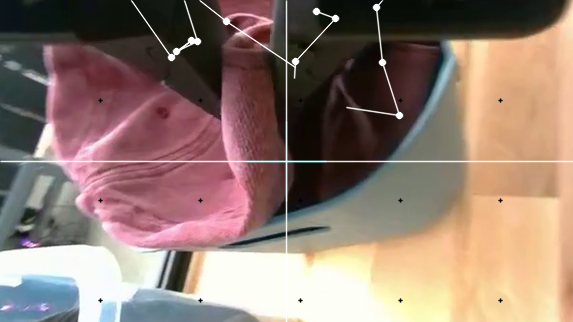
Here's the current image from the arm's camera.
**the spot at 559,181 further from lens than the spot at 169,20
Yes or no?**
Yes.

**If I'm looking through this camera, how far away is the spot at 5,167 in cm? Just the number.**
221.9

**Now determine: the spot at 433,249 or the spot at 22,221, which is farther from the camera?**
spot at 22,221

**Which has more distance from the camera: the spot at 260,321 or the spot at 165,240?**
spot at 260,321

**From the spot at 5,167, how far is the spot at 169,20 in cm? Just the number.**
290.5

